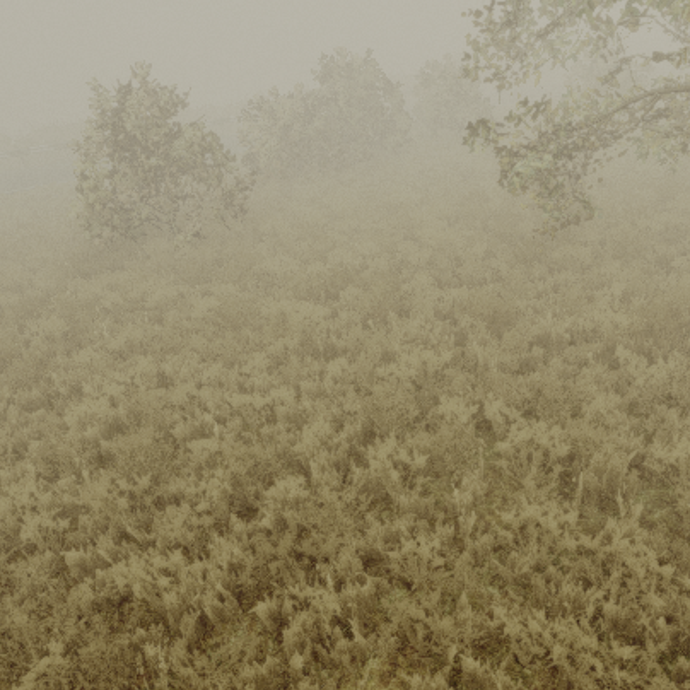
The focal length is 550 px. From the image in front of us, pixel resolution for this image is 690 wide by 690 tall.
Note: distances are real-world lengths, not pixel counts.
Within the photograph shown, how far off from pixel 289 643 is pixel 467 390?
10.7ft

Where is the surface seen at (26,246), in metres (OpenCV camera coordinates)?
(-7.57, -2.35, 14.08)

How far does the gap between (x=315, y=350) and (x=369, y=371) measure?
1317 mm

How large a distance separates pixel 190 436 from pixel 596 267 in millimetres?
6535

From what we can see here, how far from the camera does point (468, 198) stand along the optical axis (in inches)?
491

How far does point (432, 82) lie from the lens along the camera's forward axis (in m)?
20.2

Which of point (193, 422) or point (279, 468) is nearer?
point (279, 468)

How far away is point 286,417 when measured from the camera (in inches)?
255

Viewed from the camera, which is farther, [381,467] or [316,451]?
[316,451]

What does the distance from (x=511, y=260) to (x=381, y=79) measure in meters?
12.1

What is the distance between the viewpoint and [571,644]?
3405mm

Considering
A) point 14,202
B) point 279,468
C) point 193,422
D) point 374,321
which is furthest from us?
point 14,202

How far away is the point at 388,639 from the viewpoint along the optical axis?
385cm

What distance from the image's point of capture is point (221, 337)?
8597 millimetres

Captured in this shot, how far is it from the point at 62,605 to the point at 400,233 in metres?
9.25

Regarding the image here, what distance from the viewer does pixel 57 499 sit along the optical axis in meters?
5.65

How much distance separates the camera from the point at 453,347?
732 cm

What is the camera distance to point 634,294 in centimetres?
776

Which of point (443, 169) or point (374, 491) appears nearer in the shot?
point (374, 491)

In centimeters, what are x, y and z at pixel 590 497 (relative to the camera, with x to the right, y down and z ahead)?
(222, 138, 470)

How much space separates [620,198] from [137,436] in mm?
11182

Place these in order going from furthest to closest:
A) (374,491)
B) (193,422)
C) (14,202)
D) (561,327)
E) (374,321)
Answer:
(14,202) > (374,321) > (561,327) > (193,422) > (374,491)

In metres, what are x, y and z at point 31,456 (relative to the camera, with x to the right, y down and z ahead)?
(-3.42, 1.25, 6.40)
